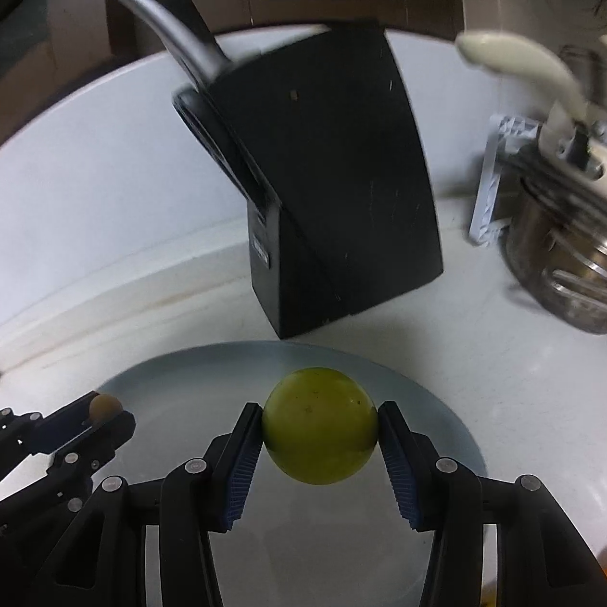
What would you say the width of the green fruit at <319, 420> is? No need to be exact. Tell me briefly.
Around 4 centimeters, I'd say.
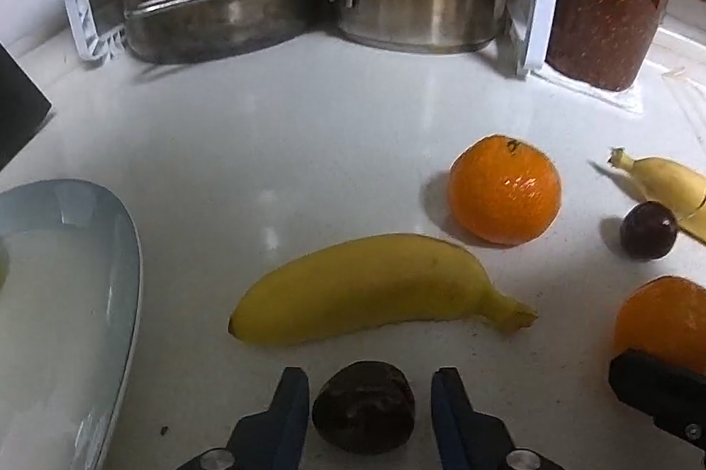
What would you say the width of the dark wrinkled fruit at <364, 409> is? No need to be exact. Tell me briefly.
Around 3 centimeters, I'd say.
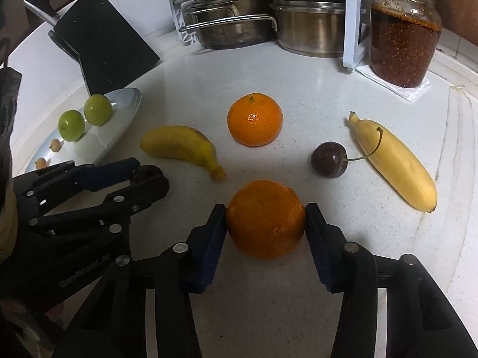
What would you say the width of the orange at <265, 216> is? No need to be exact. Tell me briefly.
Around 4 centimeters, I'd say.
